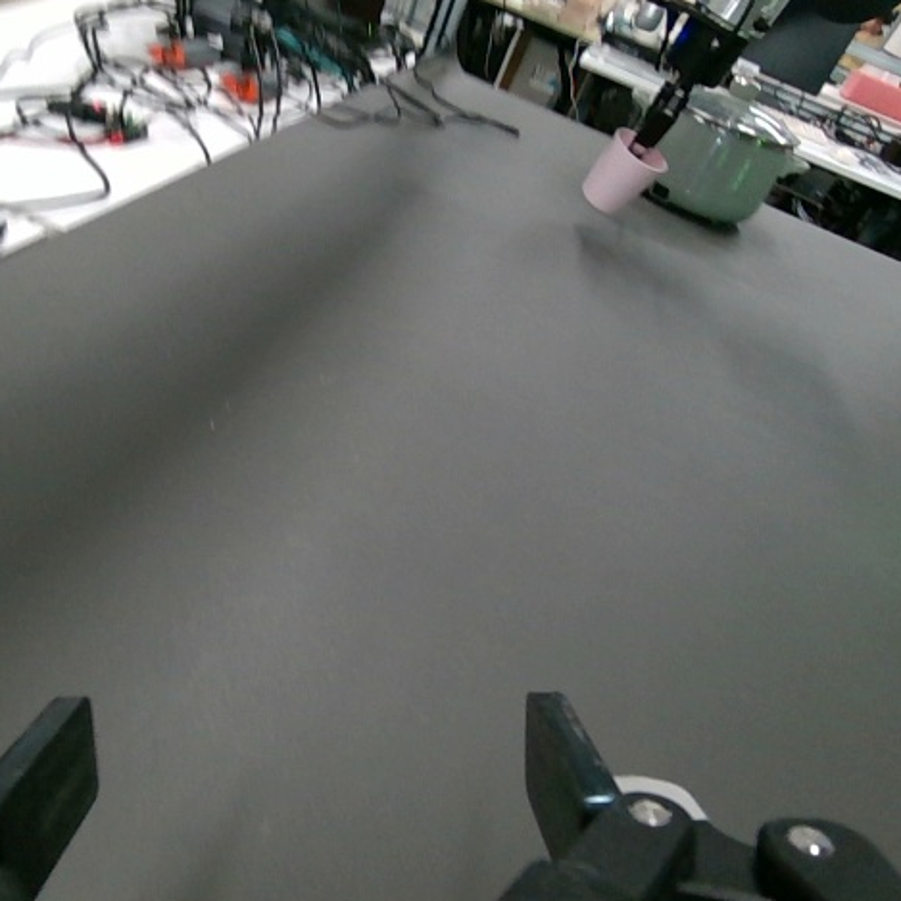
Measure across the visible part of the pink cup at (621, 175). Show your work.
True size ≈ 9.1 cm
Edge pixels: (597, 208), (636, 156)
Apparent size = √((636 − 597)² + (208 − 156)²) = 65 px
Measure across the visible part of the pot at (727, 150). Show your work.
True size ≈ 18.2 cm
Edge pixels: (696, 213), (762, 112)
Apparent size = √((762 − 696)² + (213 − 112)²) = 121 px
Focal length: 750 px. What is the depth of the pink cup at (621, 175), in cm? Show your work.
Depth = focal length × true size / apparent size = 750 × 9.1 / 65 = 105.0 cm
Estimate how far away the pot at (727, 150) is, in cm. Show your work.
Depth = focal length × true size / apparent size = 750 × 18.2 / 121 = 112.8 cm
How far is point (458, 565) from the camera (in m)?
0.445
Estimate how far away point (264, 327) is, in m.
0.577
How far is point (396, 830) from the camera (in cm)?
31.4
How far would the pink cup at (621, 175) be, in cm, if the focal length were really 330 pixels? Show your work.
Depth = focal length × true size / apparent size = 330 × 9.1 / 65 = 46.2 cm
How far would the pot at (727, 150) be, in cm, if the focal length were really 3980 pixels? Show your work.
Depth = focal length × true size / apparent size = 3980 × 18.2 / 121 = 598.6 cm
